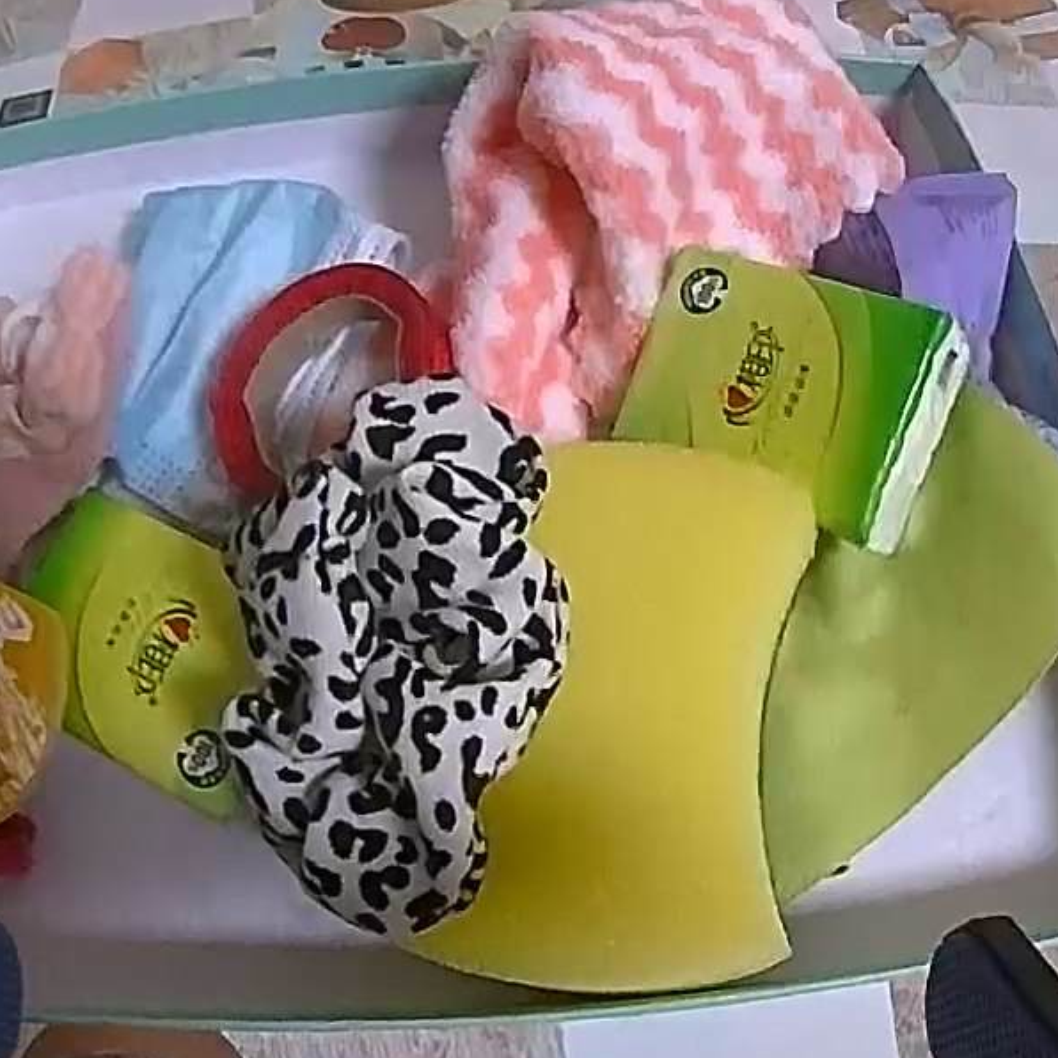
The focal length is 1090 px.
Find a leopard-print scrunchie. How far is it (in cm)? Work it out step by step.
Position in the image: (393, 627)
Endpoints: (290, 874), (480, 398)
Size in the image = √((480 - 290)² + (874 - 398)²) = 513 px
Actual size ≈ 8.7 cm
Depth = focal length × actual size / size in the image = 1090 × 8.7 / 513 = 18.5 cm
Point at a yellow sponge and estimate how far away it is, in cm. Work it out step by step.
Position in the image: (623, 698)
Endpoints: (589, 992), (697, 453)
Size in the image = √((697 - 589)² + (992 - 453)²) = 550 px
Actual size ≈ 9.7 cm
Depth = focal length × actual size / size in the image = 1090 × 9.7 / 550 = 19.2 cm
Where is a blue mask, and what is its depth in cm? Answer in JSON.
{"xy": [215, 307], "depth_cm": 24.3}
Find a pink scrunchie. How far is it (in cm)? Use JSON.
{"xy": [2, 414], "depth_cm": 20.9}
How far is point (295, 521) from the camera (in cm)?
16.4
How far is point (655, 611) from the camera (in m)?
0.188
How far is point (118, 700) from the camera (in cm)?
20.5
